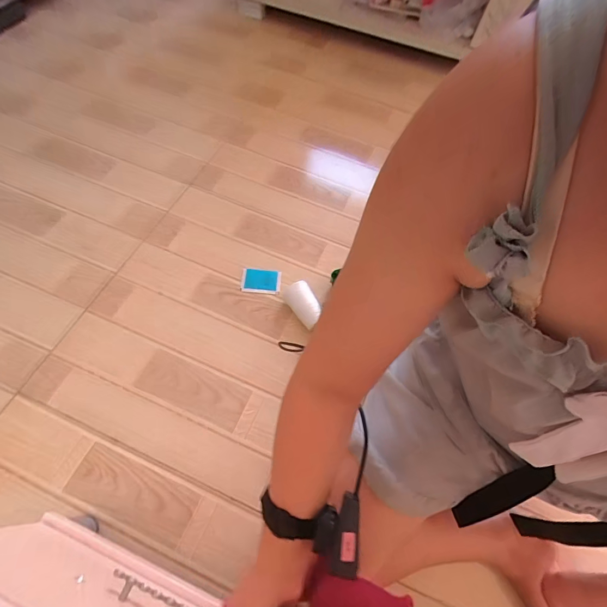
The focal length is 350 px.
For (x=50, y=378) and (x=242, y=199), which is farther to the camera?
(x=242, y=199)

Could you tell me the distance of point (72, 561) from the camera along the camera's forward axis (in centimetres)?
41.1

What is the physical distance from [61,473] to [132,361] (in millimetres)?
213

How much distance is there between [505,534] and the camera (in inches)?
21.32

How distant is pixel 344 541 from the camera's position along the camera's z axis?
0.337 m

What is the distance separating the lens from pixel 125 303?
751 millimetres

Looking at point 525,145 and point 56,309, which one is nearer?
point 525,145

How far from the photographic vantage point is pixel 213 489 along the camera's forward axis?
60.3cm

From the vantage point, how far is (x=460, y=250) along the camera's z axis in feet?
0.643

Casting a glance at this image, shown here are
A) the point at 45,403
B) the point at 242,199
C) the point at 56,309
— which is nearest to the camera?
the point at 45,403

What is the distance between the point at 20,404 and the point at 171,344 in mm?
278

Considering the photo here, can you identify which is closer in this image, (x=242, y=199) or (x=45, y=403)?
(x=45, y=403)

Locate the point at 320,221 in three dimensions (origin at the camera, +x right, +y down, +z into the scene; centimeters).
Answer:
(4.1, -20.1, 86.0)

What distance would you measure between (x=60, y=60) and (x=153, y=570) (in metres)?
1.256

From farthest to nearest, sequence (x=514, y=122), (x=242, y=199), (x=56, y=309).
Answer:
(x=242, y=199)
(x=56, y=309)
(x=514, y=122)

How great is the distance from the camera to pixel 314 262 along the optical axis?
822mm

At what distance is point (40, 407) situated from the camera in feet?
2.113

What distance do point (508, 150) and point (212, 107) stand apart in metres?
1.004

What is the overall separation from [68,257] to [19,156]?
1.131 feet

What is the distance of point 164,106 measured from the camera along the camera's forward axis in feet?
3.285

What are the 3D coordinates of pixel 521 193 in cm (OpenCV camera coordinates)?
(10.5, -5.3, 16.9)

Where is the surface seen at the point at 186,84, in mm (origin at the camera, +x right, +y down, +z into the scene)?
(-335, -628, 1007)

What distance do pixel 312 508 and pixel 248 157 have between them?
0.865 m
